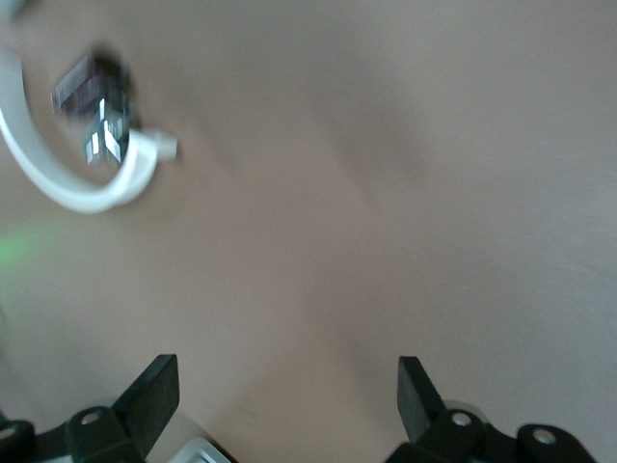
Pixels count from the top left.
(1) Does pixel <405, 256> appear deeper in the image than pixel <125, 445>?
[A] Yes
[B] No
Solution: A
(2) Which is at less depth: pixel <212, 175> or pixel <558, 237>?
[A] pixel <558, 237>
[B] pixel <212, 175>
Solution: A
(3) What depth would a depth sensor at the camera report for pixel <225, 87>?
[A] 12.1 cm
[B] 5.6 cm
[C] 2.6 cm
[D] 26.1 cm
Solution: D
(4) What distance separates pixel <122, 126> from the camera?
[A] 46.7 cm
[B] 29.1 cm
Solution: B
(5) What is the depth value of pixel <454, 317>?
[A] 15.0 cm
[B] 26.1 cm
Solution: B
